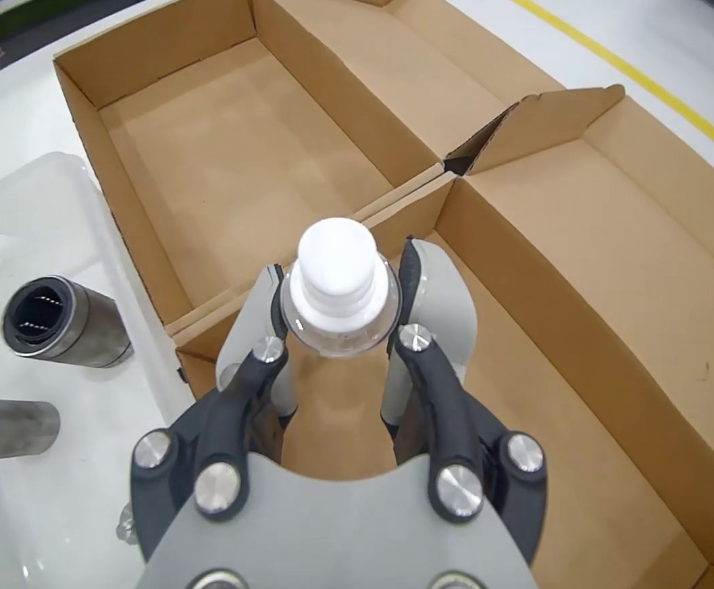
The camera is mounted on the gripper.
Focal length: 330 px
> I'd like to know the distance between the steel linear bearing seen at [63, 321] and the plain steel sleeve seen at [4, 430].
8 cm
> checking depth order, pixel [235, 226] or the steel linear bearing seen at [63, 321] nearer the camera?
The steel linear bearing seen at [63, 321]
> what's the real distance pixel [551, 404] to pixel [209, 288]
28 cm
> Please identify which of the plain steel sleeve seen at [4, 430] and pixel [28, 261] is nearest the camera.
The plain steel sleeve seen at [4, 430]
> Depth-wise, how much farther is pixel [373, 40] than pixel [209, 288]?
5 cm
